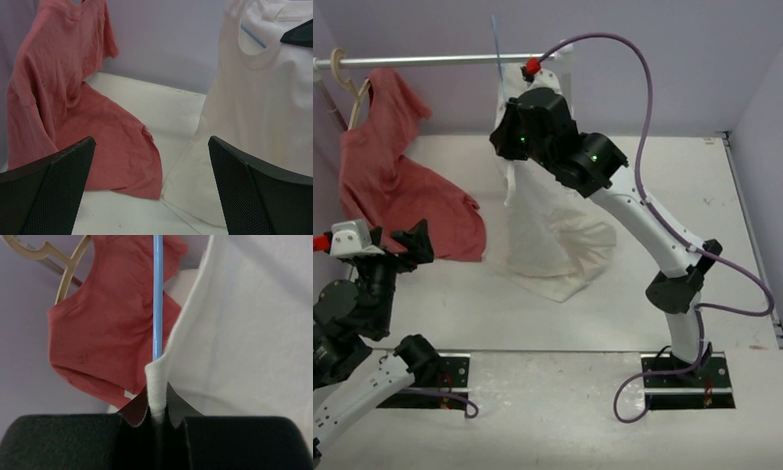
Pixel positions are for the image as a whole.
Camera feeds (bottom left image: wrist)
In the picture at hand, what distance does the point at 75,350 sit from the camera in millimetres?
422

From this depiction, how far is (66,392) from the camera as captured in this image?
1.982 feet

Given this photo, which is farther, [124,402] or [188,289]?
[188,289]

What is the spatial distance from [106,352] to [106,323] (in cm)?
8.1

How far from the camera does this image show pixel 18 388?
0.494 metres

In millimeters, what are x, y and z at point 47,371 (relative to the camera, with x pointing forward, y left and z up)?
(544, 321, -45)

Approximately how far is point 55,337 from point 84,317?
76 millimetres

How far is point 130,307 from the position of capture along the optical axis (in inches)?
20.97

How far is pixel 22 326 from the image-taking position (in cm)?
47.1

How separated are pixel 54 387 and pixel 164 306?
431 mm

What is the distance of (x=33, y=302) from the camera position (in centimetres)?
47.8

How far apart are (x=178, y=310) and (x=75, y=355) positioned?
350 millimetres

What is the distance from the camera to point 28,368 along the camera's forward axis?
50.4 cm

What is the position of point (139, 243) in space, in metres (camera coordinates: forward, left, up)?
(0.495, 0.054, 0.289)

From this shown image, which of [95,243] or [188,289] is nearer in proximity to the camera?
[95,243]

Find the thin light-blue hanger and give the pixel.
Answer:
(157, 299)

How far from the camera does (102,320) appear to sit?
1.501 ft

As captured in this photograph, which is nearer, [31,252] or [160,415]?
[160,415]
